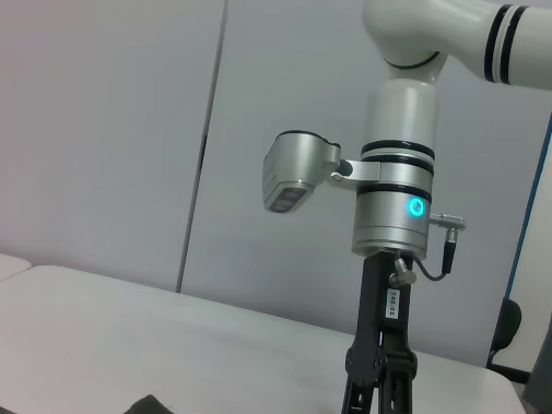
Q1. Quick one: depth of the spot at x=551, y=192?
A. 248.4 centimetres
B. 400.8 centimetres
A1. A. 248.4 centimetres

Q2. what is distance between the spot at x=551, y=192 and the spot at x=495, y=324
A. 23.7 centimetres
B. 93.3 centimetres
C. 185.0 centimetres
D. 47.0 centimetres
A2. C. 185.0 centimetres

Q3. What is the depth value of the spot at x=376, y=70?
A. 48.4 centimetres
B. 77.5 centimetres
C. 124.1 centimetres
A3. B. 77.5 centimetres

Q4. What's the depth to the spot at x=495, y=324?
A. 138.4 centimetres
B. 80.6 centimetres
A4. B. 80.6 centimetres

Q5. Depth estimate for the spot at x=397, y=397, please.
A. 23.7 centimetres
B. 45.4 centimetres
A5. B. 45.4 centimetres

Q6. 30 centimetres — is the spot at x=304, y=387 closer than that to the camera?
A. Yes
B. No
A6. B. No

